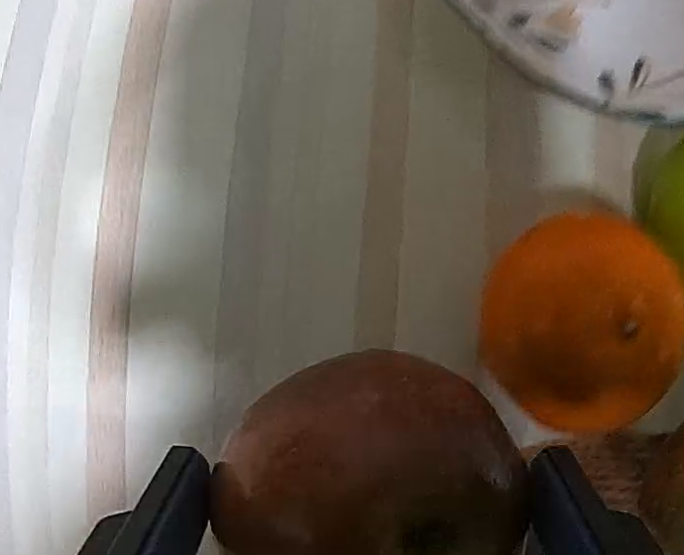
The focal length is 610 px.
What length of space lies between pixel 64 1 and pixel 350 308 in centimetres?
14.5

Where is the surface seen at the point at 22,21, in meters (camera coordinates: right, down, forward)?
(-0.112, -0.090, 0.178)

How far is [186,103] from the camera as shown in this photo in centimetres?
18.2

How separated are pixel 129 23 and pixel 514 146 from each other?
0.135 metres

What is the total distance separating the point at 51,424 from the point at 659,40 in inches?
9.76

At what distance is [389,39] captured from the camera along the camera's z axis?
18.9cm

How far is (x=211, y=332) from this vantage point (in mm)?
180

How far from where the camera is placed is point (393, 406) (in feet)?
0.354

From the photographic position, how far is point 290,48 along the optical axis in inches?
7.33

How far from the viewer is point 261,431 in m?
0.109

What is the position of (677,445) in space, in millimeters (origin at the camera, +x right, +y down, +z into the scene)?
(95, 47, 149)

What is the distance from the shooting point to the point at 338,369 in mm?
117

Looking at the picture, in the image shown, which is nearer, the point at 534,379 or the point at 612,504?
the point at 534,379

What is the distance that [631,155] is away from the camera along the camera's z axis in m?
0.195

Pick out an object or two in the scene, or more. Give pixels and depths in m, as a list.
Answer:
- dark red apple [372, 503]: 0.097 m
- striped cream tablecloth [63, 117]: 0.179 m

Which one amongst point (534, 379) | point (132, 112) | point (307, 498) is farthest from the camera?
point (132, 112)

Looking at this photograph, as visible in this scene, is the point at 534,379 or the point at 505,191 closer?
the point at 534,379

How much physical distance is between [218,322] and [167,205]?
0.039 m
